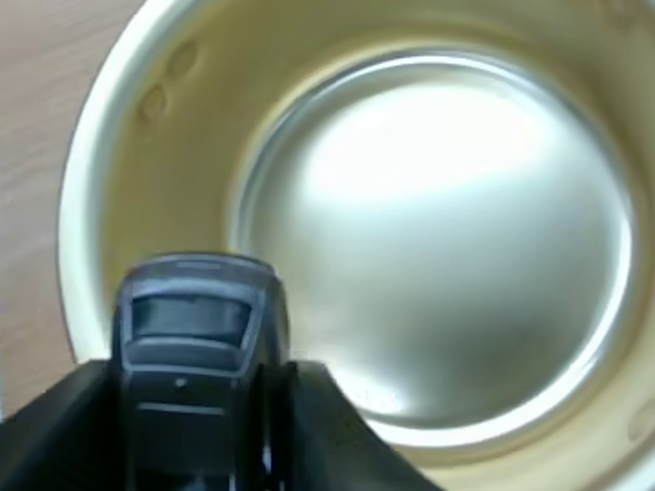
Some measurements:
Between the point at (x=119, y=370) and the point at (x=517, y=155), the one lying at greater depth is the point at (x=517, y=155).
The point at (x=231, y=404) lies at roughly 10.0 centimetres from the camera.
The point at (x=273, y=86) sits 22.2 centimetres from the camera.
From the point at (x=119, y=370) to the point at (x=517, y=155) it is 14.3 centimetres.
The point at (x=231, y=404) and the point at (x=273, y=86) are 14.1 centimetres apart.
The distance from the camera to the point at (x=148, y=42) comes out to 18.5 centimetres.
